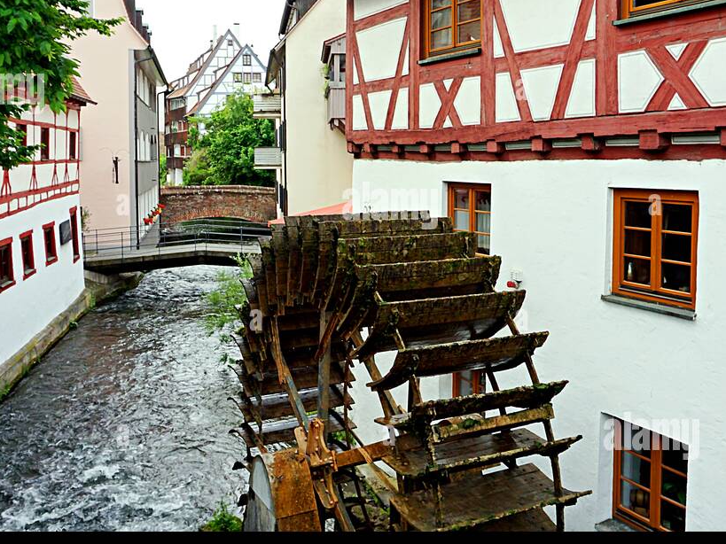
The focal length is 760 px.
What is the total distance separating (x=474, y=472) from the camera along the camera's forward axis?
255 inches

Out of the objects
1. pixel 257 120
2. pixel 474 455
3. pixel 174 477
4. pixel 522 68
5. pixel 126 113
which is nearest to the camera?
pixel 474 455

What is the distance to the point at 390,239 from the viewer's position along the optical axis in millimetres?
7048

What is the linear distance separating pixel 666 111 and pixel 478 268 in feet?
6.77

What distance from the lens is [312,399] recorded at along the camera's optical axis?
1047 cm

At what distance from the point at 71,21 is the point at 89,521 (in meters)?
6.96

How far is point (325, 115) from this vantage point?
23.3 meters

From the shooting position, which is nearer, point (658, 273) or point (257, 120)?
point (658, 273)

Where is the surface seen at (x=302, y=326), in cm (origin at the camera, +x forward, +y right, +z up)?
(965, -75, -68)

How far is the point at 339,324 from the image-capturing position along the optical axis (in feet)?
23.5

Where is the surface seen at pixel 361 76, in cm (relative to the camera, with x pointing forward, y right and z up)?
(1006, -2, 259)

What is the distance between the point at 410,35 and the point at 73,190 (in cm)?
1811

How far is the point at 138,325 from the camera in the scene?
2338 centimetres

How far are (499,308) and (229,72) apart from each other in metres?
59.7

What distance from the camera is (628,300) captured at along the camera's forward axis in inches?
251

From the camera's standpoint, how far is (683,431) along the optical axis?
232 inches

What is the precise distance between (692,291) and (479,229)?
3.08 metres

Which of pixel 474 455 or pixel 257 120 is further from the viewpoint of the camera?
pixel 257 120

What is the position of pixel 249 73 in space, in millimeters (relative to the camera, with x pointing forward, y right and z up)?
(63163, -9373, 16412)

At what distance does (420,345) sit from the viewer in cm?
667

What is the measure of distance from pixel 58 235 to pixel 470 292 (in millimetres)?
17306

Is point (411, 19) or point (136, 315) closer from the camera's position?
point (411, 19)

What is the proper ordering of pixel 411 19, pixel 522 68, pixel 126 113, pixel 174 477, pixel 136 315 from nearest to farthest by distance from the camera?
pixel 522 68 → pixel 411 19 → pixel 174 477 → pixel 136 315 → pixel 126 113
